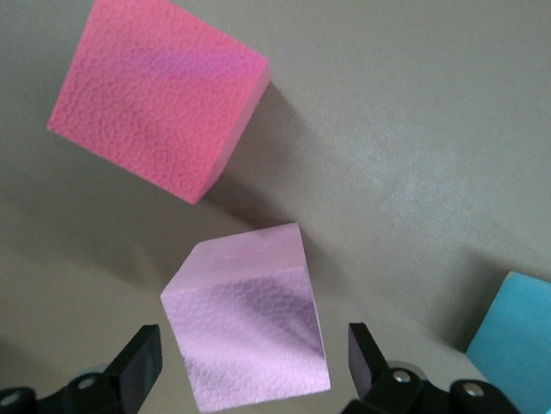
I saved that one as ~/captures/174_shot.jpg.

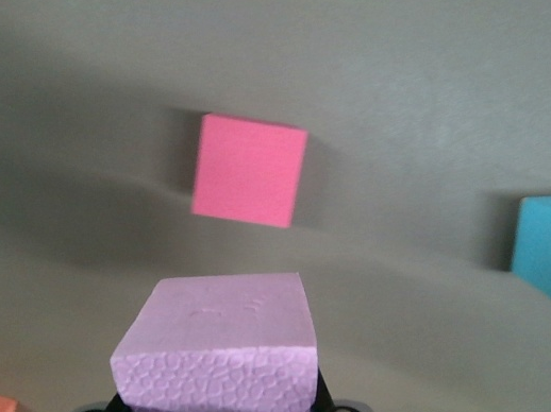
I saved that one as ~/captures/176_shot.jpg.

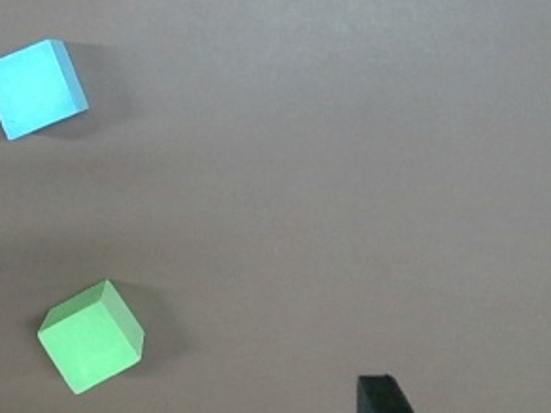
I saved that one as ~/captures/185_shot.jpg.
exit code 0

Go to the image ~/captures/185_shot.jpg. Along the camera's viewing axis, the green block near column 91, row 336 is 57.6 centimetres out.
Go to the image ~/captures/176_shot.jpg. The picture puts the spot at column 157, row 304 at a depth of 14.3 centimetres.
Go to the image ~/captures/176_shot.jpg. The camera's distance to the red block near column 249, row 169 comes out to 24.1 centimetres.
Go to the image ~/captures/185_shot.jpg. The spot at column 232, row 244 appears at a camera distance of 63.5 centimetres.
